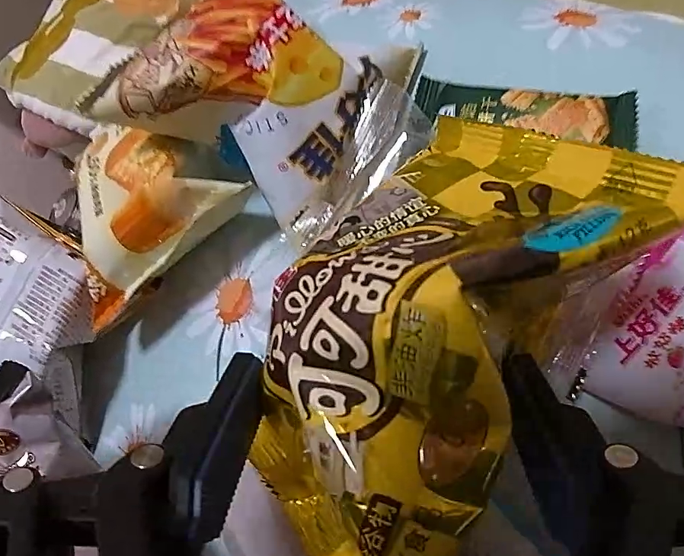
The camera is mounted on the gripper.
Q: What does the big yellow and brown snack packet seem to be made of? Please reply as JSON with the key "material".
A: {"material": "plastic"}
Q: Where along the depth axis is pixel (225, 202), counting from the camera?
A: I'd estimate 7.4 in.
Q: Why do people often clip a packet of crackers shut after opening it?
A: Clipping it shut keeps out moist air so the crackers stay crisp.
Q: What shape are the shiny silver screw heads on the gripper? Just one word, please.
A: Round
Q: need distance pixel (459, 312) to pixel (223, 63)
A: 5.2 in or so.
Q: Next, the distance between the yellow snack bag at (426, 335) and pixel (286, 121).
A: Close to 4.5 in.
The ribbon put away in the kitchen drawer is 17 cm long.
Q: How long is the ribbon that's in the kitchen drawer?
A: It's 17 cm long.
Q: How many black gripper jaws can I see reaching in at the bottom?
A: There are two black gripper jaws.
